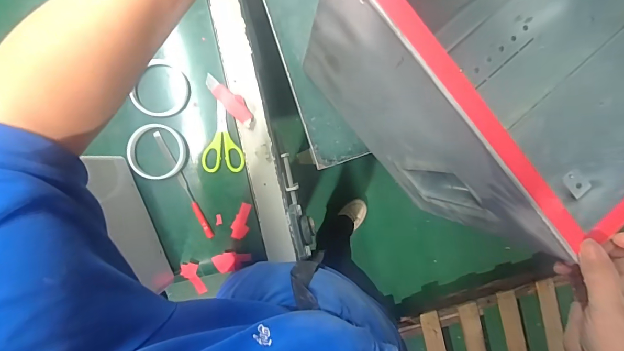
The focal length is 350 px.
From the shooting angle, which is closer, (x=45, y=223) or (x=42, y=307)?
(x=42, y=307)

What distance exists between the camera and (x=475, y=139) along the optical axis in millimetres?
264

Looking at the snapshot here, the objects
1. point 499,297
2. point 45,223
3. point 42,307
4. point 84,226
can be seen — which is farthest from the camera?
point 499,297

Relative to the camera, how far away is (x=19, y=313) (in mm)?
171

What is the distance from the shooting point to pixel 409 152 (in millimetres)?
412

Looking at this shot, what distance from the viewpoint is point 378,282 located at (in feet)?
4.523

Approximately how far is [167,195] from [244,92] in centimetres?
20.0

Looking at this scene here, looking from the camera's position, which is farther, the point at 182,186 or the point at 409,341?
the point at 409,341

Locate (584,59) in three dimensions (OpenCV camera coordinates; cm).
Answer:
(45.7, -19.4, 58.3)

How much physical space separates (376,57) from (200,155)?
339mm

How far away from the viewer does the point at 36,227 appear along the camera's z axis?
19.6 cm

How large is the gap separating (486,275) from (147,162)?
1269 millimetres

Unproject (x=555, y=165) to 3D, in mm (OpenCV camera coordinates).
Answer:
(293, -12, 419)

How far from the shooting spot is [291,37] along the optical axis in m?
0.558

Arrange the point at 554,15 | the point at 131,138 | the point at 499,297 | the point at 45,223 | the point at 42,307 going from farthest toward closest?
the point at 499,297 → the point at 554,15 → the point at 131,138 → the point at 45,223 → the point at 42,307

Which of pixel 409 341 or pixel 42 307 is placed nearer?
pixel 42 307

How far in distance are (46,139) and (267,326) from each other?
0.629 feet

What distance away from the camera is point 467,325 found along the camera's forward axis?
1289mm

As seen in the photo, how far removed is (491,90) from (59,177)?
0.607 m

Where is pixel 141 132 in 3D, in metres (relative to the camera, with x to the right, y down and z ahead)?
(-0.261, -0.065, 0.532)

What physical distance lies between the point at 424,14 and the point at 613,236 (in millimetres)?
429

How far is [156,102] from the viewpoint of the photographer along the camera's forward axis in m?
0.543

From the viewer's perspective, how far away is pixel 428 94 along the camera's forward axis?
271 mm
